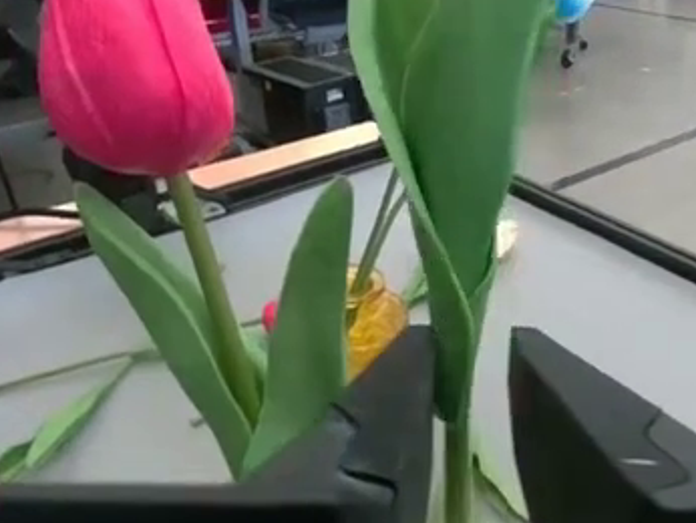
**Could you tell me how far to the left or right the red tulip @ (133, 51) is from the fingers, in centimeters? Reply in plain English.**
The lateral move that lines the hand up with the red tulip @ (133, 51) is 5.4 cm left.

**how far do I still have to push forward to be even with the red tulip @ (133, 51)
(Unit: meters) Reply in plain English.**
Along the gripper's pointing direction, the red tulip @ (133, 51) lies ahead of the fingertips by 0.008 m.

